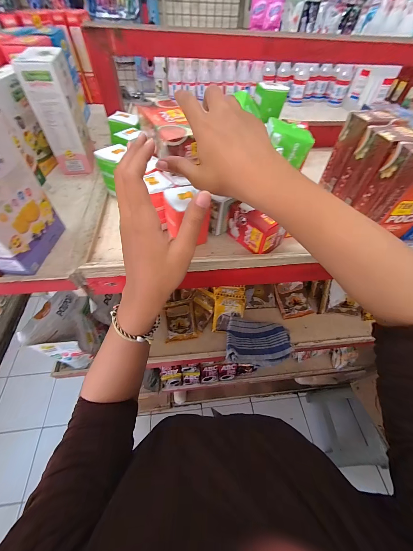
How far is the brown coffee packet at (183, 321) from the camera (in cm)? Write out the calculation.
Opposite edges: (181, 302), (181, 341)
True size ≈ 11.9 cm
Size in pixels = 341 − 302 = 39 px
Focal length ≈ 220 px
Distance = focal length × true size ÷ size in pixels = 220 × 11.9 ÷ 39 = 67.1 cm
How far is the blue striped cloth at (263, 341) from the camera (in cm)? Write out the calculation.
Opposite edges: (226, 342), (291, 342)
True size ≈ 18.6 cm
Size in pixels = 291 − 226 = 65 px
Distance = focal length × true size ÷ size in pixels = 220 × 18.6 ÷ 65 = 63.0 cm
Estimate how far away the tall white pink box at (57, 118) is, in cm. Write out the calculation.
Opposite edges: (32, 47), (88, 173)
True size ≈ 25.6 cm
Size in pixels = √((88 − 32)² + (173 − 47)²) = 138 px
Distance = focal length × true size ÷ size in pixels = 220 × 25.6 ÷ 138 = 40.8 cm
